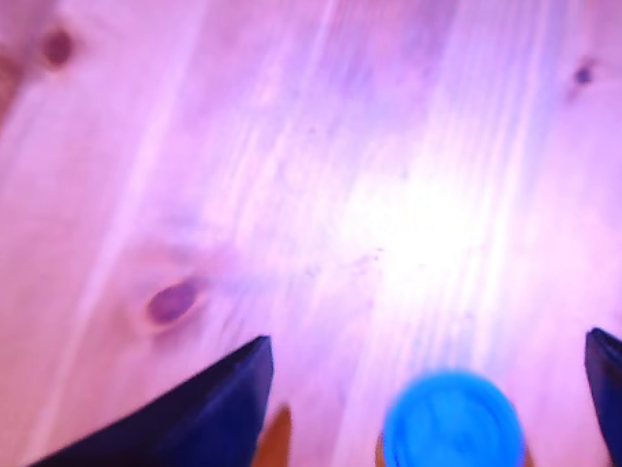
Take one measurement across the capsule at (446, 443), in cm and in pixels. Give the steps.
True size ~ 3.6 cm
Opposite edges: (385, 462), (519, 422)
Apparent size = sqrt((519 - 385)**2 + (462 - 422)**2) = 140 px
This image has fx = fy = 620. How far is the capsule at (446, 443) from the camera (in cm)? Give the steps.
Depth = focal length * true size / apparent size = 620 * 3.6 / 140 = 15.9 cm
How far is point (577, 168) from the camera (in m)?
0.222
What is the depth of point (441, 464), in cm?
15.8
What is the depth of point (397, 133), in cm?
22.1
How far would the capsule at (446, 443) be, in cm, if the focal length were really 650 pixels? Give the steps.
Depth = focal length * true size / apparent size = 650 * 3.6 / 140 = 16.7 cm
